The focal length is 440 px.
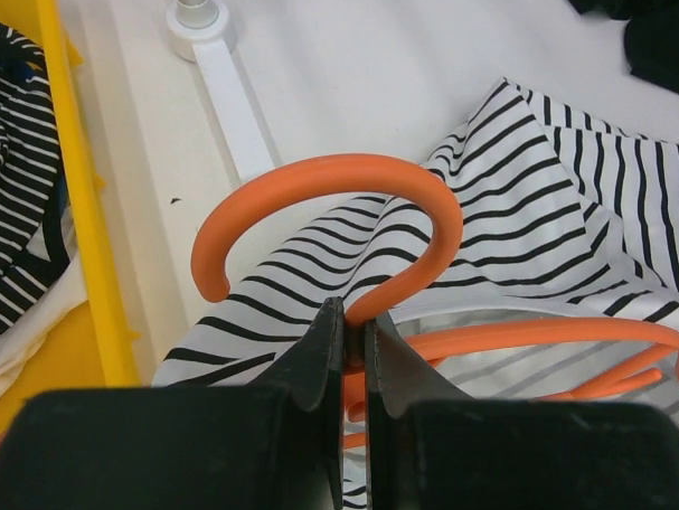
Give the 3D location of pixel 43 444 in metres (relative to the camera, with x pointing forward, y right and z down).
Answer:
(0.032, -0.021, 0.014)

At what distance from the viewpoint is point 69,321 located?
0.303 m

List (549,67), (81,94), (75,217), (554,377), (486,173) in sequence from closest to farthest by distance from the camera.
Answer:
1. (75,217)
2. (554,377)
3. (486,173)
4. (81,94)
5. (549,67)

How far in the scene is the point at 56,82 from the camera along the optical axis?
311 millimetres

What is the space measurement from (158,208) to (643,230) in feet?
1.300

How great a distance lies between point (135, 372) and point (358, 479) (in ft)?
0.532

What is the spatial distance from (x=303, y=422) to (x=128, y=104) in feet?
1.345

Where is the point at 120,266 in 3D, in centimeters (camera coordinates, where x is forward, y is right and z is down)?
(33.4, -16.6, 0.9)

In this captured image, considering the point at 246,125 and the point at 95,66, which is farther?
the point at 95,66

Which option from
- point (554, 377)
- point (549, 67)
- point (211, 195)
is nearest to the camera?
point (554, 377)

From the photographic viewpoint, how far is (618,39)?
42.9 centimetres

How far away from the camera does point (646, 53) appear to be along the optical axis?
1.351ft

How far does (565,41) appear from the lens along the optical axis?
0.425 metres

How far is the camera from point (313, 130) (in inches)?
14.92

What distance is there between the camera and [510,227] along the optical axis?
312 mm

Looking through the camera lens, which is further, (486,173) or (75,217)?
(486,173)

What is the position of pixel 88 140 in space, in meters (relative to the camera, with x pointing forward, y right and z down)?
(0.367, -0.208, -0.095)

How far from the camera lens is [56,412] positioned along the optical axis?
33mm

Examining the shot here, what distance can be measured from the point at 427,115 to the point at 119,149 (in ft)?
0.872

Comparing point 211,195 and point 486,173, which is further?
point 211,195

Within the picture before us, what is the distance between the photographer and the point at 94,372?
0.304m

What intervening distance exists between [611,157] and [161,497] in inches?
17.03

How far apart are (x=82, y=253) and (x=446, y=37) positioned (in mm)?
368
